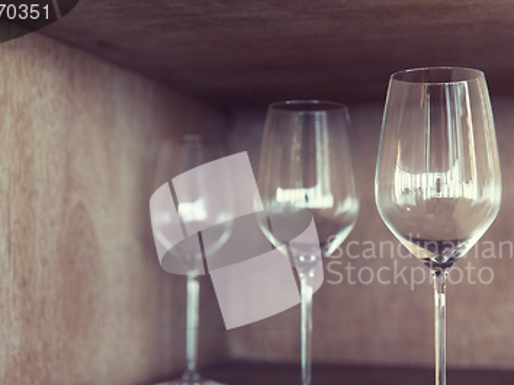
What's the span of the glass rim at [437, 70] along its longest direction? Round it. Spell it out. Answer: six centimetres
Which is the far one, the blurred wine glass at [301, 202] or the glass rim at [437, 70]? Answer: the blurred wine glass
